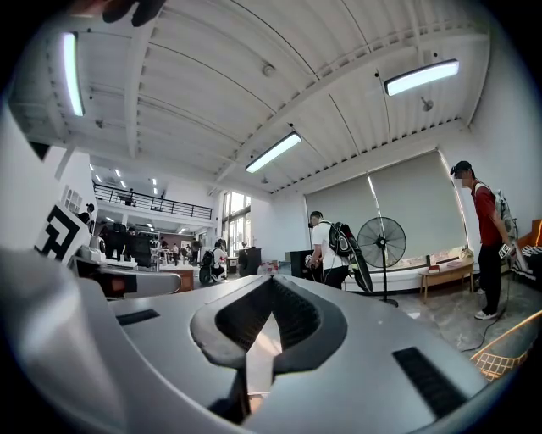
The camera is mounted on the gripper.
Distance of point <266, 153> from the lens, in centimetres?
approximately 197.7 cm

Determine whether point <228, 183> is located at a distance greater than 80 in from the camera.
yes

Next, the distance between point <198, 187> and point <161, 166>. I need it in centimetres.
approximately 580.2 cm

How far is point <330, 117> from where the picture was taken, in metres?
approximately 1.658 m

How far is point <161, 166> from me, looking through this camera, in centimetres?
approximately 220.4 cm

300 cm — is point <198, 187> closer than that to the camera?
no

